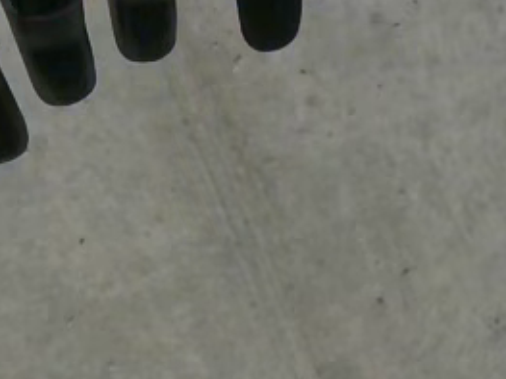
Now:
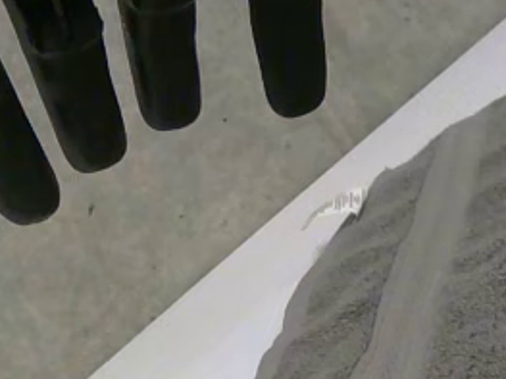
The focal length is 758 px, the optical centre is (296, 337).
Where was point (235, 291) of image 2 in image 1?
out of view
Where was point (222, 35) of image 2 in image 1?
[262, 374]
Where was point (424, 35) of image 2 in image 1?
out of view
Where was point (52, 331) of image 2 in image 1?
out of view
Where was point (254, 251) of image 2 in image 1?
out of view
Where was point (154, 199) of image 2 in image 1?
out of view
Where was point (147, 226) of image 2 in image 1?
out of view
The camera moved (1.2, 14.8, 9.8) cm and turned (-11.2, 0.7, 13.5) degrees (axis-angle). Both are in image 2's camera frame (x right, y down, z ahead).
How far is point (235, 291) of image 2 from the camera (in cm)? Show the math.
In image 1: out of view, so can't triangulate
Depth ≈ 54.9 cm
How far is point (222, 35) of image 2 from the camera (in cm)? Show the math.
In image 1: (262, 374)
Lens distortion: small
Without the rotation = (262, 374) rotated by (11.2, -0.7, -13.5) degrees = (245, 234)
Parallax in y = 234 - 35 = 199 px
Pixels from centre = 234 - 337 = -103 px
Depth = (focal length × move down - pixels from centre × move ahead) / parallax = (758 × 14.8 - (-103) × 9.8) / 199 = (11218.4 - (-1009.4)) / 199 = 12227.8 / 199 = 61.4 cm
